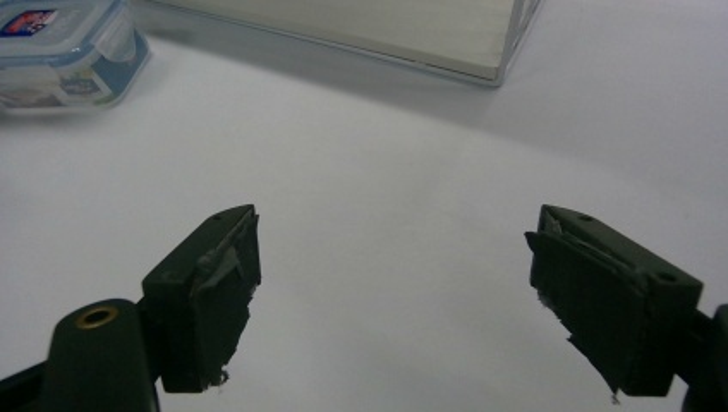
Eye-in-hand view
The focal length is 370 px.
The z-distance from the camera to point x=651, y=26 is 0.278 m.
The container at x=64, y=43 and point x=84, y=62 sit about 0.019 m from each other.
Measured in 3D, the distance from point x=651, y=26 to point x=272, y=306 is 0.333 m.
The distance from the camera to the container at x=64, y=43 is 0.258 m.
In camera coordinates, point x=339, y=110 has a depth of 0.263 m.
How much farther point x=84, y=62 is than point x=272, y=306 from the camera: 0.068 m.
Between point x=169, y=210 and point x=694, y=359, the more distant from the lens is point x=169, y=210.
